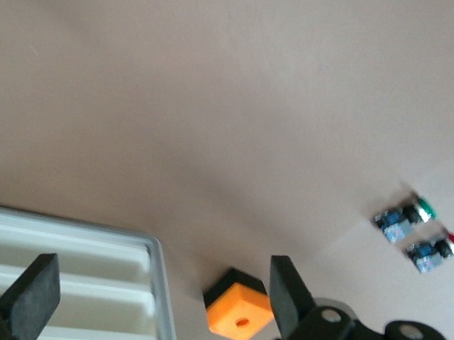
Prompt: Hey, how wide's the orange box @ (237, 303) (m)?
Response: roughly 0.105 meters

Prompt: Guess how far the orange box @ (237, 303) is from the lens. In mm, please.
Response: roughly 525 millimeters

